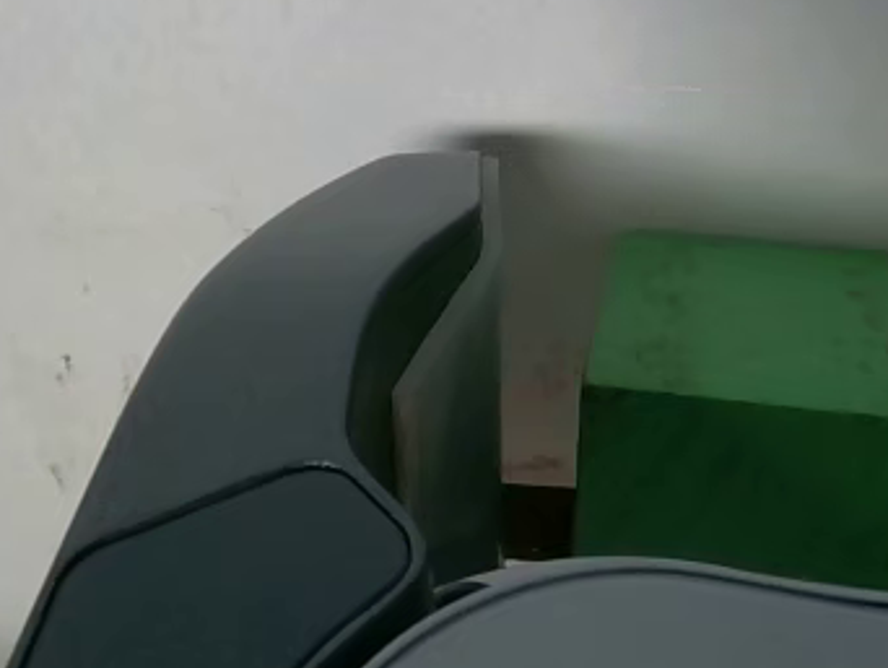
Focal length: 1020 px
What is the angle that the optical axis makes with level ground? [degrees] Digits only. 54
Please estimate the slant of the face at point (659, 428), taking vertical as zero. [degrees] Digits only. 83
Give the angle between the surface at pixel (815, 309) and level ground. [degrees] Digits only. 89
